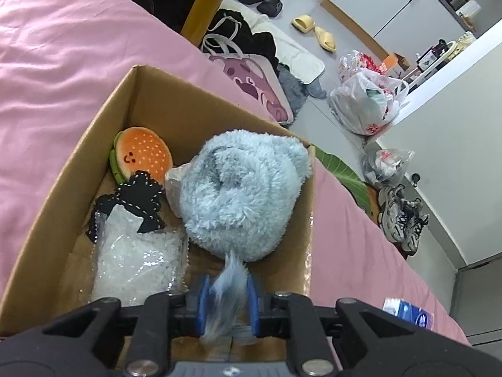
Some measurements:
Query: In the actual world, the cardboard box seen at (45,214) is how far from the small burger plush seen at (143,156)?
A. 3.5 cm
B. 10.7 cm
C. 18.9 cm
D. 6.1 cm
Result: B
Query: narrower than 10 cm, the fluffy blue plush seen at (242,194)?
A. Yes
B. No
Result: A
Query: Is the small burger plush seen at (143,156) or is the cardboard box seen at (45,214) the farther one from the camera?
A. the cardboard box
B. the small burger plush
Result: B
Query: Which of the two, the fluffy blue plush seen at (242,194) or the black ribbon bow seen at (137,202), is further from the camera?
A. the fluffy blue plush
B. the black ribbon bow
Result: B
